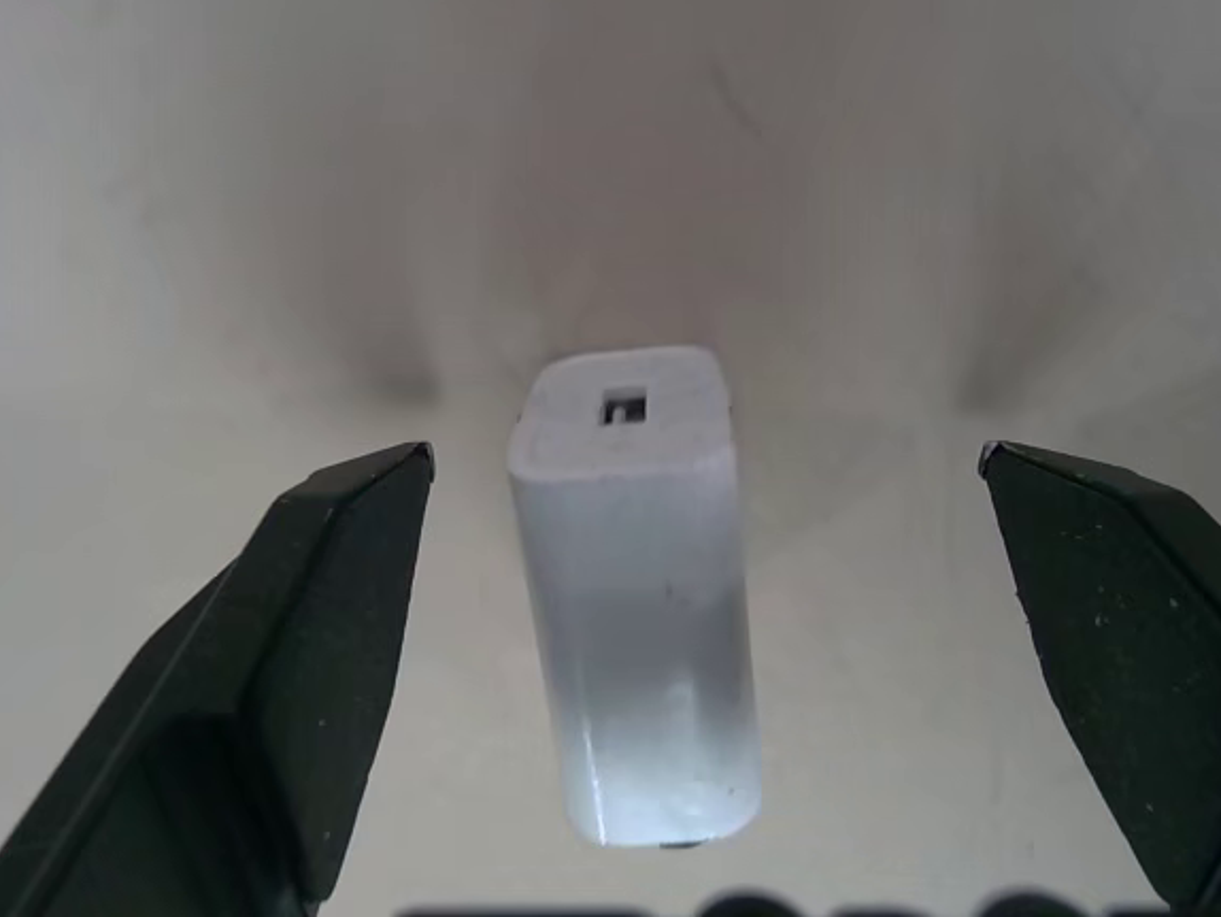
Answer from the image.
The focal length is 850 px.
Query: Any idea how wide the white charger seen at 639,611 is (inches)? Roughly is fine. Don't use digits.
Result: One inch
